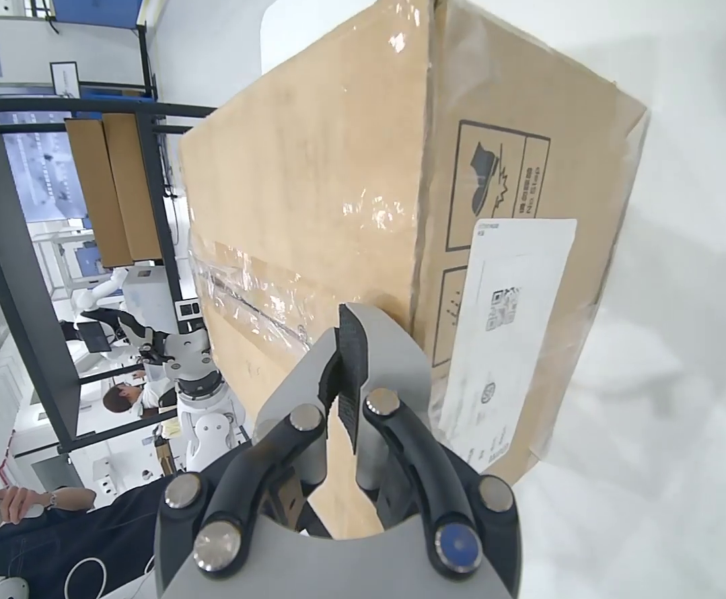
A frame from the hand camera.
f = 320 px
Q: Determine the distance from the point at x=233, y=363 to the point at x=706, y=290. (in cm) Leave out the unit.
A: 33.8
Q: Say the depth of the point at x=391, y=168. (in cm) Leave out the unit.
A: 10.2
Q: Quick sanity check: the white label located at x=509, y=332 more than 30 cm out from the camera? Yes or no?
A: no
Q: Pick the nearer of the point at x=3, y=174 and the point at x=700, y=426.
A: point at x=700, y=426
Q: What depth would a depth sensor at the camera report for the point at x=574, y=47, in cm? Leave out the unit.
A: 17.7
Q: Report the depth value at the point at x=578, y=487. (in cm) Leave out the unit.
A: 23.0
